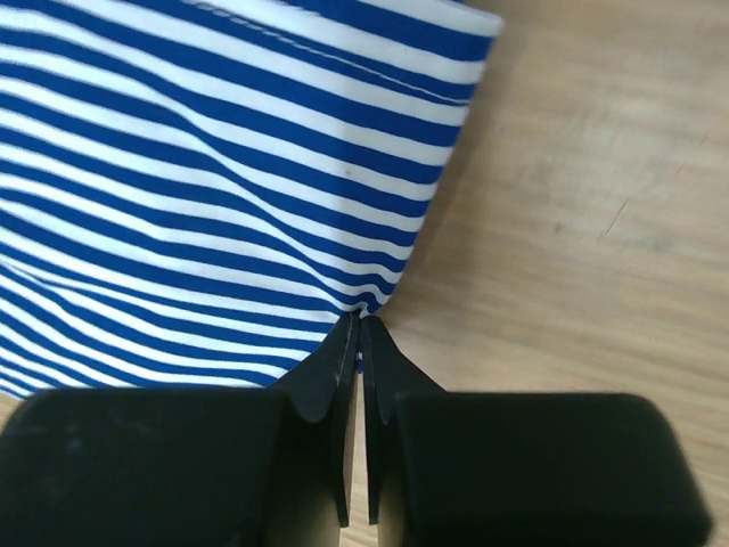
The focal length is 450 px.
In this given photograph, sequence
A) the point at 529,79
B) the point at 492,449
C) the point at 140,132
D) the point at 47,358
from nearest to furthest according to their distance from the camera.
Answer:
the point at 492,449 → the point at 529,79 → the point at 140,132 → the point at 47,358

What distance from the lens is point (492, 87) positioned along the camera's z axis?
4.30 inches

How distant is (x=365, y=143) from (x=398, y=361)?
0.06 meters

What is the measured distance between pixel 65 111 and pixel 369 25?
97mm

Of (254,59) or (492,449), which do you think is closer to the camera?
(492,449)

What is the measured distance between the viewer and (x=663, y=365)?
131mm

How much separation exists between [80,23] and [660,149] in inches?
5.99

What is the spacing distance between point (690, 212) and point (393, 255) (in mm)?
77

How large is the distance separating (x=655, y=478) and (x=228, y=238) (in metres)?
0.13

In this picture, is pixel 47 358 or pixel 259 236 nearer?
pixel 259 236

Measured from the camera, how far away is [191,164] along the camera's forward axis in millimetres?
133

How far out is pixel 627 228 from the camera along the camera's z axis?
0.382 feet

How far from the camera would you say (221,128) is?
0.12m

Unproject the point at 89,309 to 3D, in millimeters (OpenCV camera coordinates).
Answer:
(-108, 14, 173)

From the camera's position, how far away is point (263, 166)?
0.411ft

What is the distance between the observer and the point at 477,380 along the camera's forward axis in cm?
15.2

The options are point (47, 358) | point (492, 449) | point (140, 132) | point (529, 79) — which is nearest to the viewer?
point (492, 449)

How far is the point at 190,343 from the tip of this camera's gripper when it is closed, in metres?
0.07

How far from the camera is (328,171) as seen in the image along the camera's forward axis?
12.1 cm

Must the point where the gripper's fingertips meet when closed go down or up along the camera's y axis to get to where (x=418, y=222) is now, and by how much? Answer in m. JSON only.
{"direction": "up", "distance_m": 0.032}

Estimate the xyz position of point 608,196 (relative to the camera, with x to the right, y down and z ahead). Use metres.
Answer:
(0.062, -0.020, 0.114)

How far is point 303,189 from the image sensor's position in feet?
0.41

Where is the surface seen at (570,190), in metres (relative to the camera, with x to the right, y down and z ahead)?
(0.053, -0.021, 0.116)

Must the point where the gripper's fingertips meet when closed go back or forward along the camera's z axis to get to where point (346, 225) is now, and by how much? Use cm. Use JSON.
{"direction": "back", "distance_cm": 2.2}

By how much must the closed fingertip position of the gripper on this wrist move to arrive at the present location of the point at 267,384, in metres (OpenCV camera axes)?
(-0.035, 0.025, 0.023)
